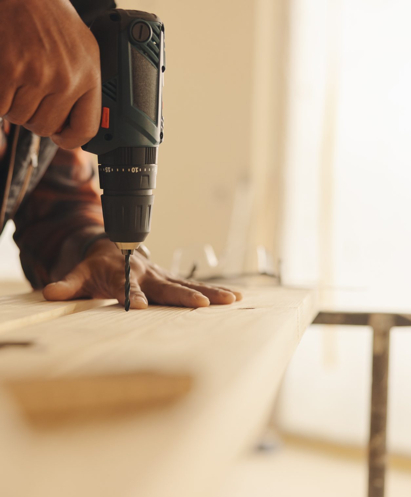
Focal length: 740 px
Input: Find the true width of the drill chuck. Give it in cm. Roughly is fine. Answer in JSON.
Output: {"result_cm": 6}
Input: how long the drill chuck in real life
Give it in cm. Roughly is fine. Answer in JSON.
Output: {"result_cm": 13}
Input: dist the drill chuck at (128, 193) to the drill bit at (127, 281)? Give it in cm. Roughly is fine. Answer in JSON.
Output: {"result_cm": 11}
